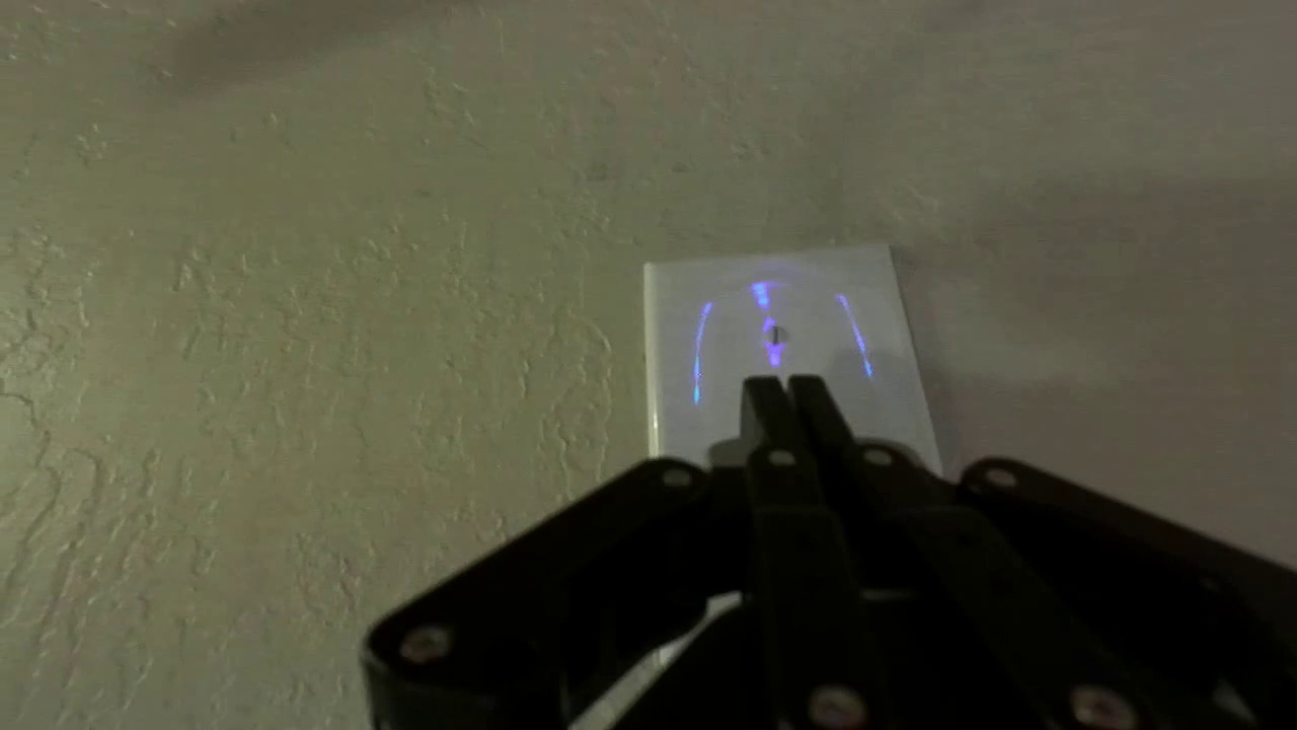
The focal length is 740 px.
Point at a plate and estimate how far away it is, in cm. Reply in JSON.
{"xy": [821, 305], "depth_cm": 23.6}
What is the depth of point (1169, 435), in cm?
20.6
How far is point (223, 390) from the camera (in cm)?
24.7
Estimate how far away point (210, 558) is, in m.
0.221
